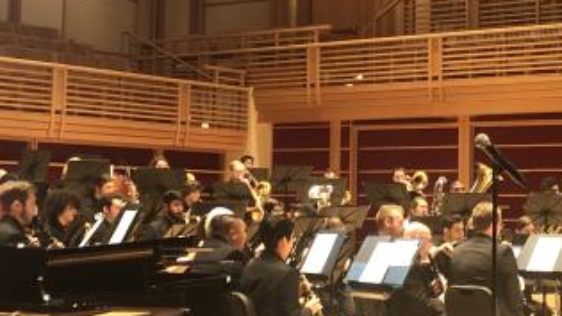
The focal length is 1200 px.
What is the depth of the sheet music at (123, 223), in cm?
868.4
